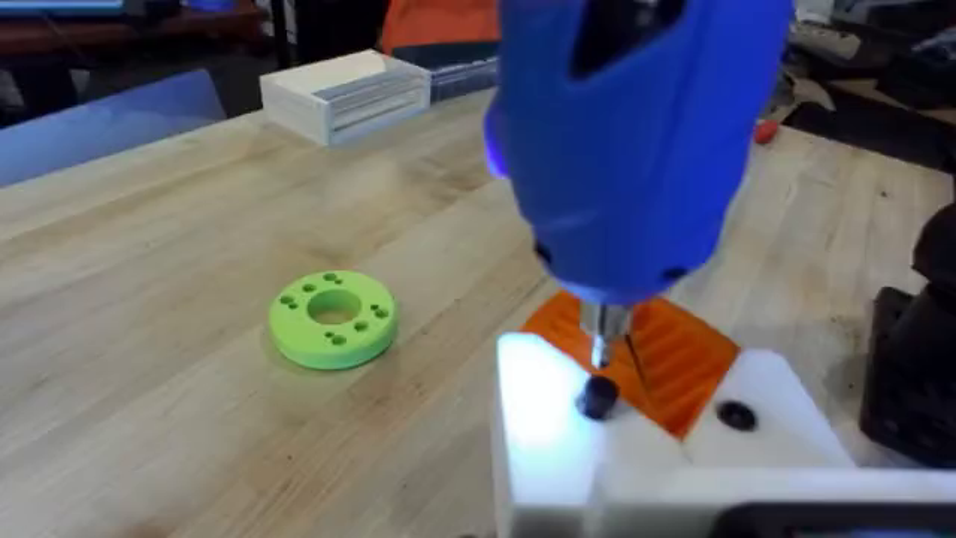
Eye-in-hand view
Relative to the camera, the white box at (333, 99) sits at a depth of 616 mm.
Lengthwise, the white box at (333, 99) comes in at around 212 mm.
